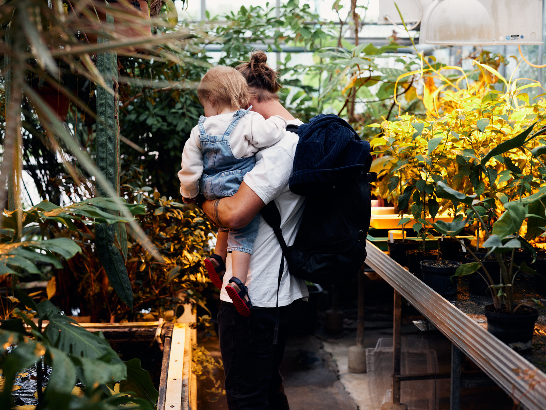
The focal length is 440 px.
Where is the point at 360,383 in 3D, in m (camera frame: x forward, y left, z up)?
(2.50, -0.50, -1.02)

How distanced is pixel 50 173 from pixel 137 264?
29.8 inches

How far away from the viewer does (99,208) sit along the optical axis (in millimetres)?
885

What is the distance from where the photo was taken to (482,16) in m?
1.85

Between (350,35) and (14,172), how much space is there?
4137 mm

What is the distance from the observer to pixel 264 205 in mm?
1312

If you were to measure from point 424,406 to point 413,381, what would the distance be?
0.35 ft

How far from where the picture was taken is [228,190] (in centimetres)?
135

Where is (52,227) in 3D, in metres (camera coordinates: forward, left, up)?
(2.14, 1.08, -0.11)

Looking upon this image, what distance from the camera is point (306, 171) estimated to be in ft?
4.03

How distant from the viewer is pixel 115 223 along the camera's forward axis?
0.96 metres

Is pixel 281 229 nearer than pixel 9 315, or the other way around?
pixel 281 229

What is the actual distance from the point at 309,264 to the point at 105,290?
1243 millimetres

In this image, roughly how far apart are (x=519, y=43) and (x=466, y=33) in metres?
0.37

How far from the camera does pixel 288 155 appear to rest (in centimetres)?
133

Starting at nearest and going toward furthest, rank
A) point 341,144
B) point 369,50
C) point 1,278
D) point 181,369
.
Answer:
point 341,144 < point 181,369 < point 1,278 < point 369,50

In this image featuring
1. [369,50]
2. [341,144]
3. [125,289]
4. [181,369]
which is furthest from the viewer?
[369,50]

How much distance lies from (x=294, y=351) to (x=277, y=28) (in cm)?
262

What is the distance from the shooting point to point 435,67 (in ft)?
8.34

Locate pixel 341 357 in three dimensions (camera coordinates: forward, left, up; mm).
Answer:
(2840, -442, -989)

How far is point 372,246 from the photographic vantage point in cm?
207

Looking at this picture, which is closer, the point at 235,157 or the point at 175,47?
the point at 175,47

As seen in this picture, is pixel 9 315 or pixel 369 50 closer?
pixel 9 315
